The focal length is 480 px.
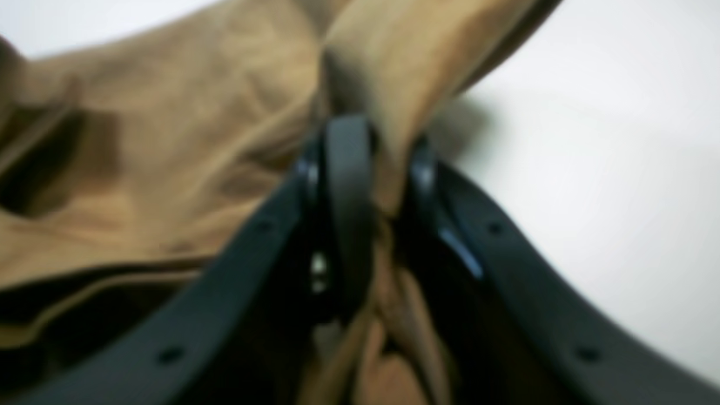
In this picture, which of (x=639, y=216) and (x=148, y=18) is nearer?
(x=639, y=216)

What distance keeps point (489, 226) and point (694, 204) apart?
4.10 inches

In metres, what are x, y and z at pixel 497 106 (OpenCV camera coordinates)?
(0.049, -0.034, 0.165)

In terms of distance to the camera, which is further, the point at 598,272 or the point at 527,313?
the point at 598,272

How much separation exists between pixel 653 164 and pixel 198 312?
0.147 meters

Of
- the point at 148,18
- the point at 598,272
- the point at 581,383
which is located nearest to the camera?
the point at 581,383

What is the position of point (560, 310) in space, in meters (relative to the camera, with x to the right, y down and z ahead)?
(0.027, 0.014, 0.063)

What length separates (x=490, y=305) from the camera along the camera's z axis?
6.9 centimetres

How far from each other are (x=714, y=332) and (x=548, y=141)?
0.075 meters

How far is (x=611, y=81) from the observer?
6.32 inches

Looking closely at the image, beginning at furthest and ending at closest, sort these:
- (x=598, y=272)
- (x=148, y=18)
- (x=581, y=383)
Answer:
(x=148, y=18)
(x=598, y=272)
(x=581, y=383)

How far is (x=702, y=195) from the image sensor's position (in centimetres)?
14.5

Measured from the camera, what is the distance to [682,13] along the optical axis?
163 millimetres

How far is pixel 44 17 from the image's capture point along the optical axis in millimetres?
215

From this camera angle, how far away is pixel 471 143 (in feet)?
0.534

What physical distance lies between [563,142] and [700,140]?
4.3cm

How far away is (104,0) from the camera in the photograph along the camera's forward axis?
0.695ft

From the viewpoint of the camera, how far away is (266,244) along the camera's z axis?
0.265ft

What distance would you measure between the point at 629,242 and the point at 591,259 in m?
0.013

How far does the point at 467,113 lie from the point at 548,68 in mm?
33

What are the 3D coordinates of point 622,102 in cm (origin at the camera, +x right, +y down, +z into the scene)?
(9.0, -3.4, 15.8)

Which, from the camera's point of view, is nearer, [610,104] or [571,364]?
[571,364]

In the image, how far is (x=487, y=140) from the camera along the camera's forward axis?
16.2cm
